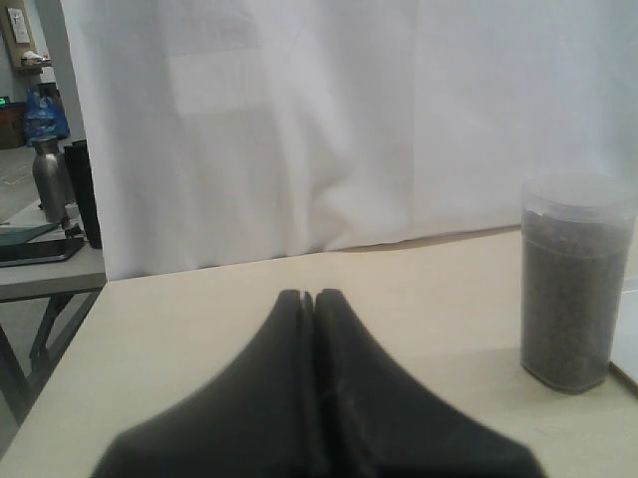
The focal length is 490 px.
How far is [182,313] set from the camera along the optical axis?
627 millimetres

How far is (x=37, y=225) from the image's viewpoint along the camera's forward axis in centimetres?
106.4

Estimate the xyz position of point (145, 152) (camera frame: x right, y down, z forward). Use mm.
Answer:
(-231, -86, 663)

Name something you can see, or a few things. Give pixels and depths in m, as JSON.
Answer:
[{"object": "container", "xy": [573, 284], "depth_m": 0.396}, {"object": "side table", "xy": [46, 265], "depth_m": 0.876}]

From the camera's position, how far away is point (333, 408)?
7.1 cm

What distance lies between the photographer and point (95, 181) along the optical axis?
2.169 ft

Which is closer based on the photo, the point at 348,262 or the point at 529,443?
the point at 529,443

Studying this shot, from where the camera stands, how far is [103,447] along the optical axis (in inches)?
16.96

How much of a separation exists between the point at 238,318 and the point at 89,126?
12.21 inches

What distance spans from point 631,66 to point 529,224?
1.507 feet

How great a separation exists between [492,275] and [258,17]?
0.44m

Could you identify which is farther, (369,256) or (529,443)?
(369,256)

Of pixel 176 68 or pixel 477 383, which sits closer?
pixel 477 383

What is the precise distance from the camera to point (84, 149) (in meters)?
0.82

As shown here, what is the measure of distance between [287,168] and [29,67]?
3.44m

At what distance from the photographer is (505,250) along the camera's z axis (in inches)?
27.37

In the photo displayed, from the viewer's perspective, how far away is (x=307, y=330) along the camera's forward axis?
9.6 centimetres

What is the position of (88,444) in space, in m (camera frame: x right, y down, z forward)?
(-0.201, 0.201, 0.437)
